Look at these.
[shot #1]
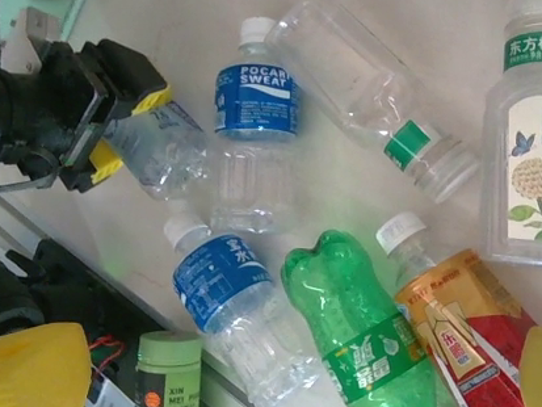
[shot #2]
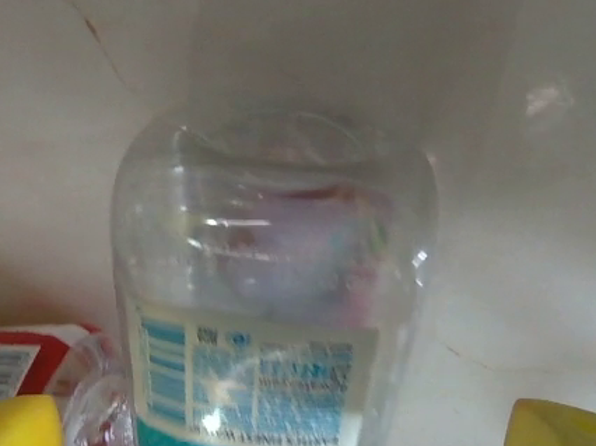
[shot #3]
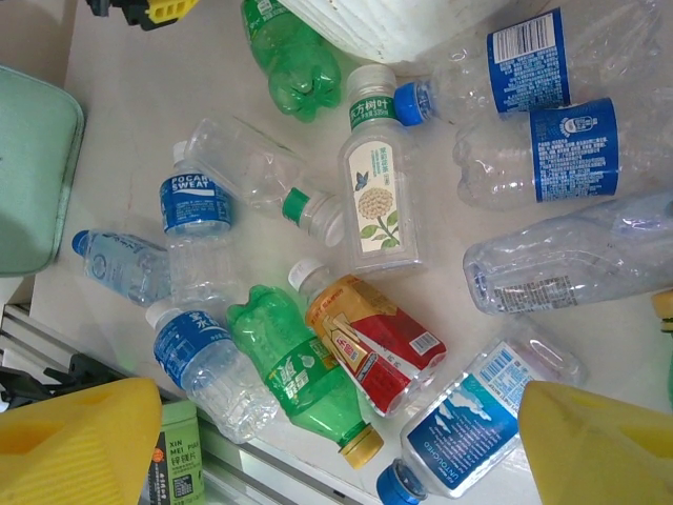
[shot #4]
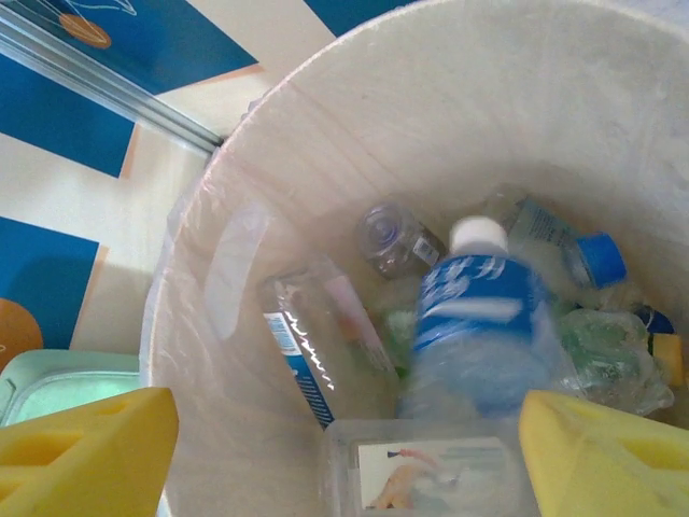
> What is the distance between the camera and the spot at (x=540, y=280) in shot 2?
5 inches
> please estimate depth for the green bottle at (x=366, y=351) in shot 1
12 inches
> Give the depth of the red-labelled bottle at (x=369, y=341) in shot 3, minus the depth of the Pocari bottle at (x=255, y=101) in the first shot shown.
-3 inches
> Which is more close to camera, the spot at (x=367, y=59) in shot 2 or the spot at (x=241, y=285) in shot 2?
the spot at (x=241, y=285) in shot 2
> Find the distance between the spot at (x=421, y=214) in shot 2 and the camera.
5 inches
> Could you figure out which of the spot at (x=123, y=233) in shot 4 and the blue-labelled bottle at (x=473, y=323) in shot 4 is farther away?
the spot at (x=123, y=233) in shot 4
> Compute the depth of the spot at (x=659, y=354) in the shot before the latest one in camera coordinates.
10 inches
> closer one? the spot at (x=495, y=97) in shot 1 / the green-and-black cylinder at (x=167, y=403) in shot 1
the spot at (x=495, y=97) in shot 1
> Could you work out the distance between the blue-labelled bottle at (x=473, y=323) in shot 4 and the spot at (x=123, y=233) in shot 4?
26 inches
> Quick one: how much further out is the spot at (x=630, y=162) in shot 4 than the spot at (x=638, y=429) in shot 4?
5 inches
